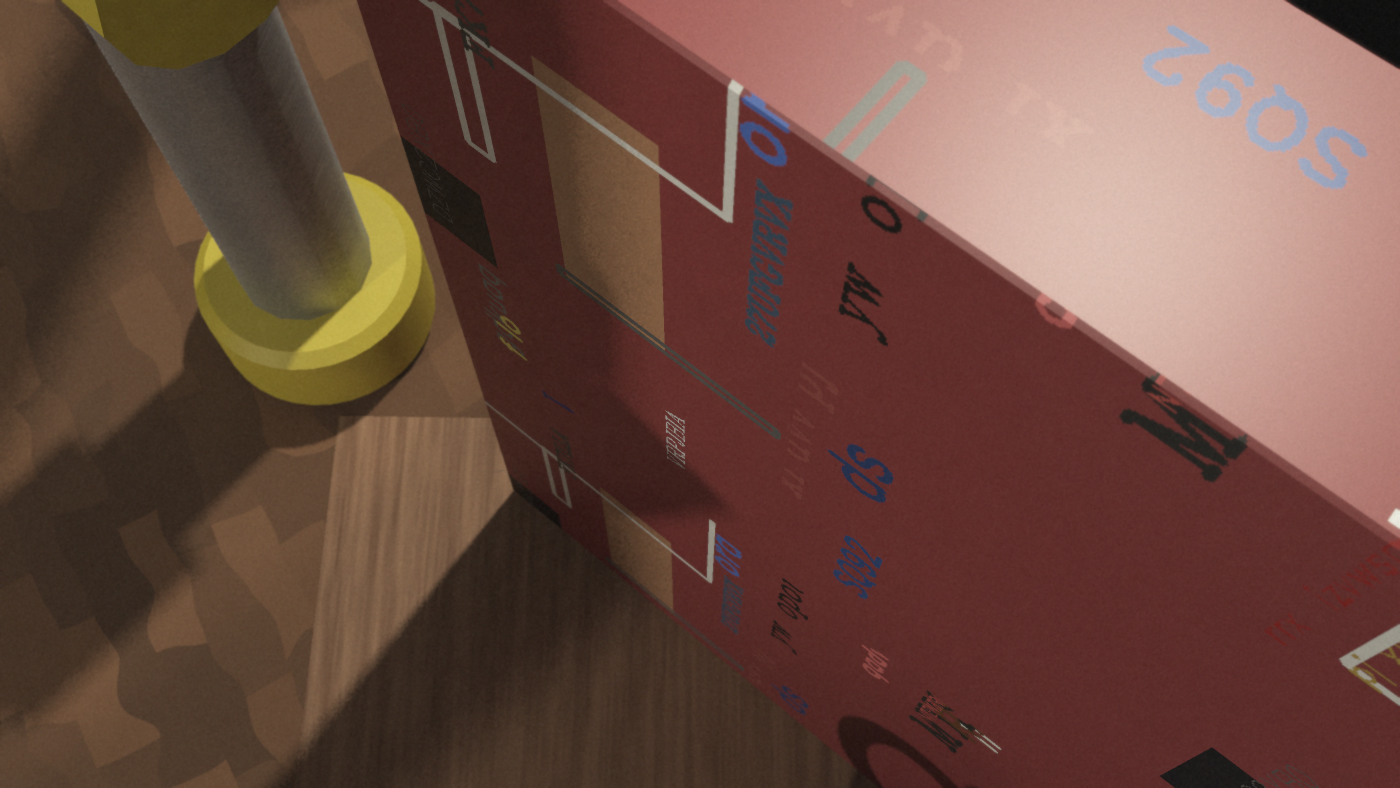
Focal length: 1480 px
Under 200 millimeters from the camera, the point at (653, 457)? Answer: No
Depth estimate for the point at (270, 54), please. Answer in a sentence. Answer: Its depth is about 348 millimeters.
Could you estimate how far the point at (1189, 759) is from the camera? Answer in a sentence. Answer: Its depth is about 245 millimeters.
